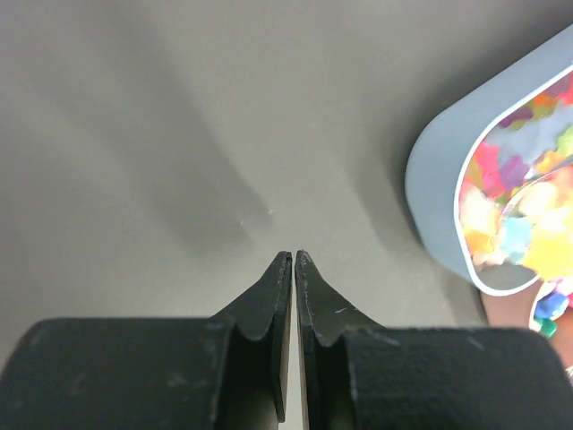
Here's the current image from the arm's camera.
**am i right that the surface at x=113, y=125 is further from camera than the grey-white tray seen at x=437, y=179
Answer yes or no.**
No

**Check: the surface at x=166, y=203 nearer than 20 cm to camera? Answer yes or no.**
Yes

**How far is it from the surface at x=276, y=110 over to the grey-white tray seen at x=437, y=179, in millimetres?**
It comes to 79 mm.

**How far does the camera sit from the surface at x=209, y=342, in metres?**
The camera is 0.034 m from the surface at x=209, y=342.

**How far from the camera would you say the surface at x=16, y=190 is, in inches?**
Looks like 5.1 in.

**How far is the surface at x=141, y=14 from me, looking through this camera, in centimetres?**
Estimated at 12.6 cm.

